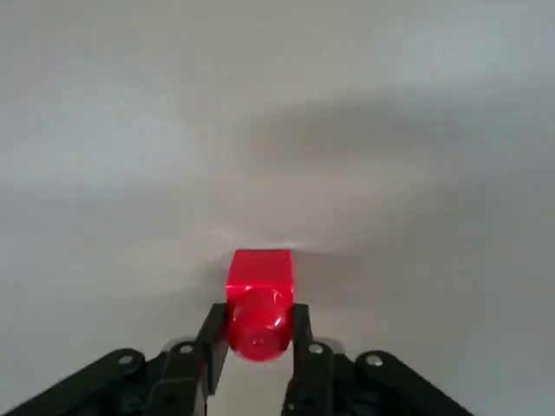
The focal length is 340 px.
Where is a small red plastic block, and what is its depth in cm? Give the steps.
Location: (261, 279)
Endpoints: (228, 305), (292, 305)
Span in pixels = 292 − 228 = 64 px
Physical span ≈ 2.8 cm
Depth = focal length × physical span / span in pixels = 340 × 2.8 / 64 = 14.9 cm
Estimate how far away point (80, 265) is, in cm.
18.2
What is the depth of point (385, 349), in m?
0.19
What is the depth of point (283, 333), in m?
0.14
